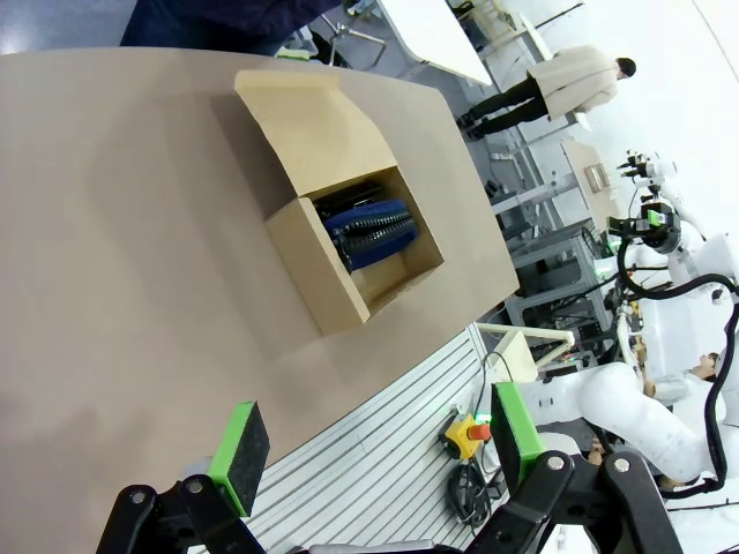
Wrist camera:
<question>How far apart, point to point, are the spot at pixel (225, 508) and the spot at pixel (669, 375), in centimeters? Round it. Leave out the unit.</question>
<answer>263</answer>
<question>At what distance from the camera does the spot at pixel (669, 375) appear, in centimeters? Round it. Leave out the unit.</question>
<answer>197</answer>
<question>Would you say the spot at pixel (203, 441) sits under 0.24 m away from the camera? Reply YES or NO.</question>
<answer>NO.</answer>
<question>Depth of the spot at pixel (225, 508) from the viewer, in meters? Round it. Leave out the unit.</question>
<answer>0.09</answer>
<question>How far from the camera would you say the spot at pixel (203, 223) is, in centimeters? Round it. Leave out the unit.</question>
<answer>50</answer>
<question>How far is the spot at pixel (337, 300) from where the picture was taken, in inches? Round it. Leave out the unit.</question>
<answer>21</answer>
